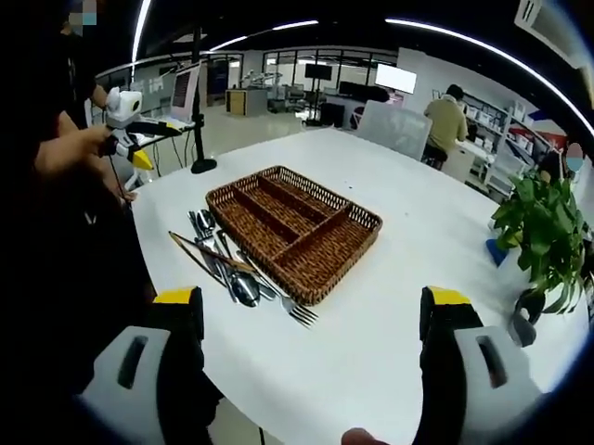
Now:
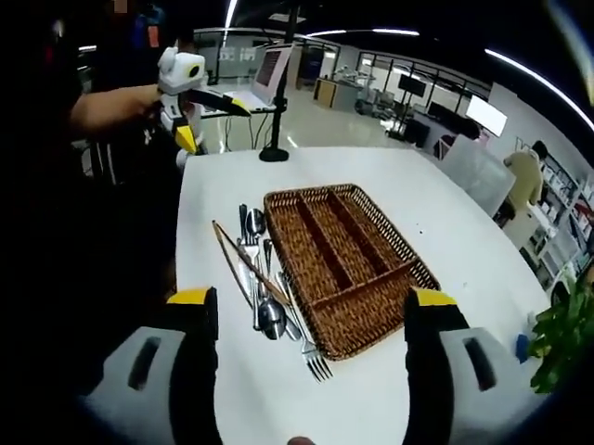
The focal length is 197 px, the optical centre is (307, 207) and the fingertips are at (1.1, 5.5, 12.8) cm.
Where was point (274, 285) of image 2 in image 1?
[237, 261]
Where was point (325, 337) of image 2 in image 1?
[296, 287]
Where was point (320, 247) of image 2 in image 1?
[264, 221]
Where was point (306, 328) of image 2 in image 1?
[277, 285]
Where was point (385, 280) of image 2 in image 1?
[329, 228]
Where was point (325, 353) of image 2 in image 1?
[301, 300]
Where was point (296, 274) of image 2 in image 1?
[252, 244]
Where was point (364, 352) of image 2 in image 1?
[335, 288]
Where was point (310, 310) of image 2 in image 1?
[273, 267]
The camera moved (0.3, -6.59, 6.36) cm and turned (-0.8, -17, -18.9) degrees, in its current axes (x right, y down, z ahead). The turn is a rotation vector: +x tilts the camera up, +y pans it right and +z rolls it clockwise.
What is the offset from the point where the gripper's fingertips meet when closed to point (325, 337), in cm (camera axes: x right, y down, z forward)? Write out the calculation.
Match in image 1: (296, 287)
Lens distortion: too large to triangulate
Depth by eye ≈ 22.1 cm
Right of the camera ≈ 2.4 cm
Down from the camera ≈ 17.6 cm
Offset = (right, down, depth) − fingertips = (2.4, 17.6, 22.1) − (1.1, 5.5, 12.8) = (1.3, 12.1, 9.3) cm
Between the fingers? no
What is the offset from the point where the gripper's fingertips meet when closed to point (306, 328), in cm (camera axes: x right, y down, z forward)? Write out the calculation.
Match in image 1: (277, 285)
Lens distortion: too large to triangulate
Depth by eye ≈ 26.7 cm
Right of the camera ≈ -0.1 cm
Down from the camera ≈ 19.1 cm
Offset = (right, down, depth) − fingertips = (-0.1, 19.1, 26.7) − (1.1, 5.5, 12.8) = (-1.2, 13.6, 13.9) cm
Between the fingers? no
